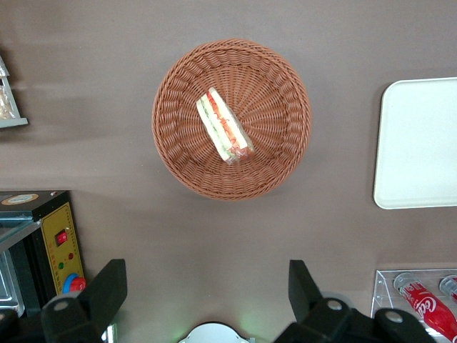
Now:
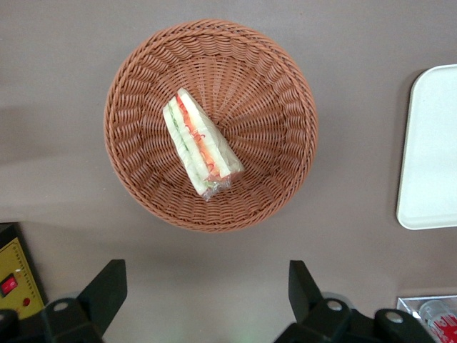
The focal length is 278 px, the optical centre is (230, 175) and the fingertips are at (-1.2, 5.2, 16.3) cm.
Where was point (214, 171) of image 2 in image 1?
[235, 144]
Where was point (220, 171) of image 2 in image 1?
[240, 144]
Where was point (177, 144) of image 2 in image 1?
[207, 126]
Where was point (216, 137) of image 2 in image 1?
[237, 123]
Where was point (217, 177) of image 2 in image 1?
[237, 149]
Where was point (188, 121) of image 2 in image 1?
[216, 110]
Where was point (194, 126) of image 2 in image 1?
[221, 114]
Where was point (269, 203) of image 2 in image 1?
[273, 178]
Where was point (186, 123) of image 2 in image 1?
[215, 112]
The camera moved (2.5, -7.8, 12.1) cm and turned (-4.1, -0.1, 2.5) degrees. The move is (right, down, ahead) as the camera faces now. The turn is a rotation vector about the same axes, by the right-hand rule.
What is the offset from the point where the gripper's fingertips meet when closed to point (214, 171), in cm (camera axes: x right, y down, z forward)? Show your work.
Match in image 1: (235, 144)
Lens distortion: small
Corrected for the turn = (235, 144) rotated by (4.1, 0.1, -2.5) degrees = (234, 123)
Parallax in y = 123 - 171 = -48 px
Pixels from centre = 123 - 175 = -52 px
Depth = (focal length × move down - pixels from centre × move ahead) / parallax = (278 × (-7.8) - (-52) × 12.1) / (-48) = (-2168.4 - (-629.2)) / (-48) = -1539.2 / (-48) = 32.1 cm
Right of the camera = (x - centre x) × depth / focal length = (214 - 230) × 32.1 / 278 = -1.8 cm
Down from the camera = (y - centre y) × depth / focal length = (171 - 175) × 32.1 / 278 = -0.5 cm
From the fingertips = (right, down, depth) - fingertips = (-1.8, -0.5, 32.1) - (-1.2, 5.2, 16.3) = (-0.6, -5.7, 15.8) cm
Between the fingers? no
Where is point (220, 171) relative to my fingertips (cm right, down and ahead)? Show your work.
Match in image 1: (240, 144)
Lens distortion: small
Corrected for the turn = (240, 144) rotated by (4.1, 0.1, -2.5) degrees = (239, 123)
Parallax in y = 123 - 171 = -48 px
Pixels from centre = 123 - 175 = -52 px
Depth = (focal length × move down - pixels from centre × move ahead) / parallax = (278 × (-7.8) - (-52) × 12.1) / (-48) = (-2168.4 - (-629.2)) / (-48) = -1539.2 / (-48) = 32.1 cm
Right of the camera = (x - centre x) × depth / focal length = (220 - 230) × 32.1 / 278 = -1.2 cm
Down from the camera = (y - centre y) × depth / focal length = (171 - 175) × 32.1 / 278 = -0.5 cm
From the fingertips = (right, down, depth) - fingertips = (-1.2, -0.5, 32.1) - (-1.2, 5.2, 16.3) = (0.0, -5.7, 15.8) cm
Between the fingers? no
